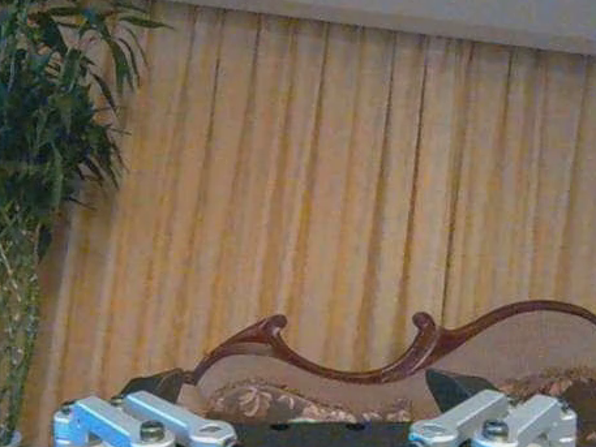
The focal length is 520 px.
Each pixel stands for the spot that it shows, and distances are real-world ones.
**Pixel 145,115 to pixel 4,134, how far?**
0.90 meters.

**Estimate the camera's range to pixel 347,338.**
2.47 meters.

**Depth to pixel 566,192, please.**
2.62 meters.

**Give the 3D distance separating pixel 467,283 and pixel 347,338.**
0.65 meters.

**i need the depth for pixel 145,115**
2.56 meters.

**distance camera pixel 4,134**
1.73 meters.

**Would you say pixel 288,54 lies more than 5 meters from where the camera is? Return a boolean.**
False

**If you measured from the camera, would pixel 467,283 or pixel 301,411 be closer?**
Pixel 301,411.

